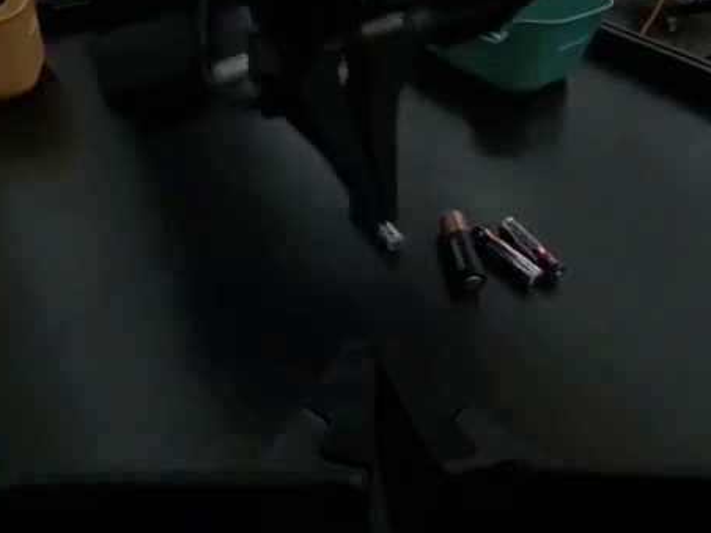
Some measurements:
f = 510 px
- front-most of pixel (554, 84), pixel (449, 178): Pixel (449, 178).
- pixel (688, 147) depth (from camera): 0.378 m.
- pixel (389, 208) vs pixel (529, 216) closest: Pixel (389, 208).
